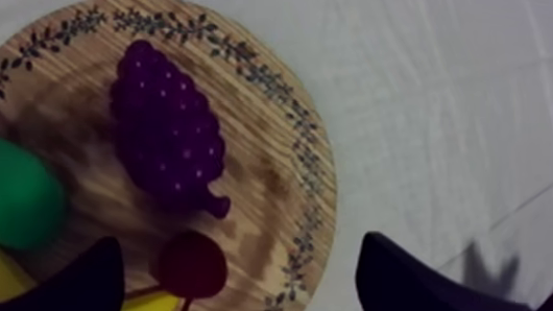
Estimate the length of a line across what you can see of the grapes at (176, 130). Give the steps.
Physical size ≈ 7.0 cm
Edge pixels: (115, 136), (218, 126)
Size in pixels = √((218 − 115)² + (136 − 126)²) = 103 px
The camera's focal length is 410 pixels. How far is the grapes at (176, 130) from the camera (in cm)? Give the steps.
Depth = focal length × physical size / size in pixels = 410 × 7.0 / 103 = 27.9 cm
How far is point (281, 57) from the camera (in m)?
0.327
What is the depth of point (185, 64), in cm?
30.5
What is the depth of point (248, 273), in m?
0.319
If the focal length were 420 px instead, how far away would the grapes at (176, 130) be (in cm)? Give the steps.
Depth = focal length × physical size / size in pixels = 420 × 7.0 / 103 = 28.5 cm
